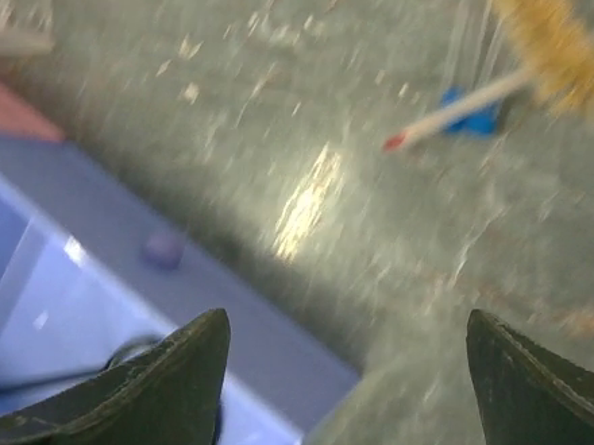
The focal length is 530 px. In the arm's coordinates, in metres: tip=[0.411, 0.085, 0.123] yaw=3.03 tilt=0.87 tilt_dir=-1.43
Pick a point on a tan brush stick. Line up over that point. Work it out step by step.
Tan brush stick: pixel (539, 12)
Where the gripper would land: (414, 284)
Gap right in the picture ≈ 0.054 m
Gap up in the picture ≈ 0.108 m
Picture right, in the arm's axes = (cos(yaw), sin(yaw)) = (cos(3.03), sin(3.03)) = (-0.994, 0.111)
Picture up, in the arm's axes = (-sin(yaw), cos(yaw)) = (-0.111, -0.994)
Move = gap right · picture right + gap up · picture up = 0.054 · (-0.994, 0.111) + 0.108 · (-0.111, -0.994) = (-0.066, -0.101) m
Target = tip + move = (0.411, 0.085) + (-0.066, -0.101) = (0.345, -0.016) m
Length of the move = √((-0.066)² + (-0.101)²) = 0.121 m
Lined up already (within 0.02 m)? 0.121 ≥ 0.02, so no
